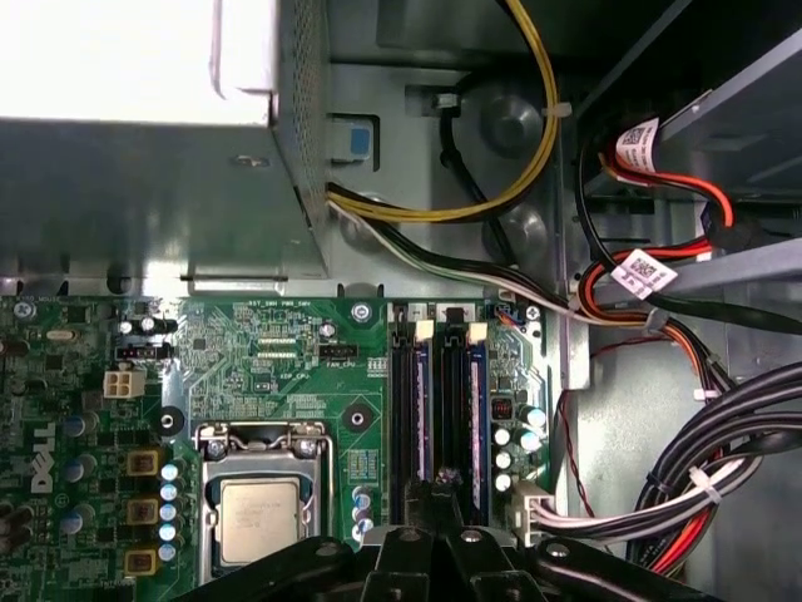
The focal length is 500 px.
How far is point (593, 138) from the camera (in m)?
0.185
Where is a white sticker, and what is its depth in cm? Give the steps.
Location: (642, 275)
Edges: (627, 257), (659, 289)
Apparent size = √((659 - 627)² + (289 - 257)²) = 45 px
Physical size ≈ 1.4 cm
Distance from the camera = focal length × physical size / apparent size = 500 × 1.4 / 45 = 15.6 cm
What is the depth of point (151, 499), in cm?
18.6
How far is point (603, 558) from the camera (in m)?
0.099
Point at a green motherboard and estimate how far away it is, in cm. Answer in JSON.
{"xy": [140, 404], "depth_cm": 19.6}
